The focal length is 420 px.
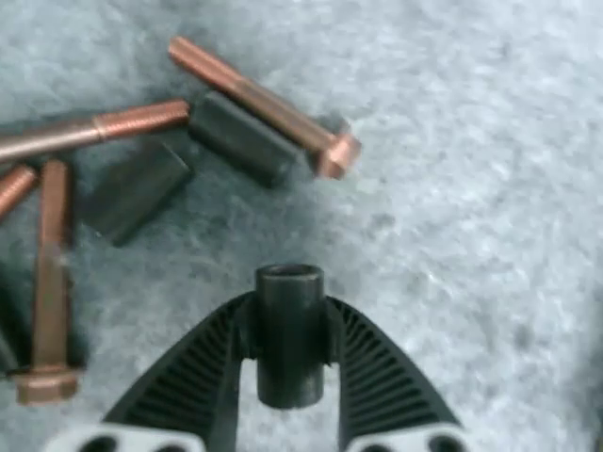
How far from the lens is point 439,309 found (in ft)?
0.500

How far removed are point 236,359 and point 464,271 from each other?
0.093 metres

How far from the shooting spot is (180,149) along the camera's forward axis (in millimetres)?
146

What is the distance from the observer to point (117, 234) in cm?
12.9

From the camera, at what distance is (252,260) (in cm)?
14.5

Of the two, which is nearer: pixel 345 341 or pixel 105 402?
pixel 345 341

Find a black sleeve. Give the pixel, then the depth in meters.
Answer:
[289, 330], 0.113 meters

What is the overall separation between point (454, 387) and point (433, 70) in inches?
4.61

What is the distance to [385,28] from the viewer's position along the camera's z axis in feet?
0.532

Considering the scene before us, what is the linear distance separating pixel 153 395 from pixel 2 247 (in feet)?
0.292

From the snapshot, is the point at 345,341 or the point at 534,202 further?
the point at 534,202

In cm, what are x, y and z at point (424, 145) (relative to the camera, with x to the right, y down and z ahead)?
(4.2, -3.0, 15.9)

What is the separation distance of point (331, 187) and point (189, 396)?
0.289 ft

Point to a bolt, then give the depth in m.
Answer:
(259, 99), 0.143 m

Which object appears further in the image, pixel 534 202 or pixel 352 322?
pixel 534 202

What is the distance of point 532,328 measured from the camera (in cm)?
15.7

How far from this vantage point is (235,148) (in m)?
0.137

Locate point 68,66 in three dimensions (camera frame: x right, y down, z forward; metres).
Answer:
(-0.083, -0.054, 0.144)

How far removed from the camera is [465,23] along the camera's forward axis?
0.167 metres
